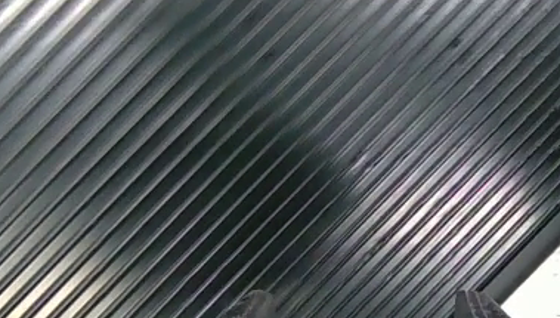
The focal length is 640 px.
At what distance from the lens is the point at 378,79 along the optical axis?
18.7cm

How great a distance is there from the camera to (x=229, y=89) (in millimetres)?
182

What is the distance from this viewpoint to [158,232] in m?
0.188

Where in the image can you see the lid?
[212, 83]

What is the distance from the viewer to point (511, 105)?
19.3 centimetres

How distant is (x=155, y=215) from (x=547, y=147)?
122 mm

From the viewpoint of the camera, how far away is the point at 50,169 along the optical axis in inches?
7.13

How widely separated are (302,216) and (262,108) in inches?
1.33

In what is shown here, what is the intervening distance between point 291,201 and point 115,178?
0.048 meters

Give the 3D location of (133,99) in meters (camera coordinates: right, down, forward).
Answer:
(-0.037, -0.015, 0.180)

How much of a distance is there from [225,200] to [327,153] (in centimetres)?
3.2

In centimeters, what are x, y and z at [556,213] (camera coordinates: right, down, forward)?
(9.2, 1.8, 20.2)

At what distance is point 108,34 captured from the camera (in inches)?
6.94

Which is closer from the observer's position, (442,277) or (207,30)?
(207,30)

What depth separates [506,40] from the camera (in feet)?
0.620

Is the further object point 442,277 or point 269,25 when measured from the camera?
point 442,277

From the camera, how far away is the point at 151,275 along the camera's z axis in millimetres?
190
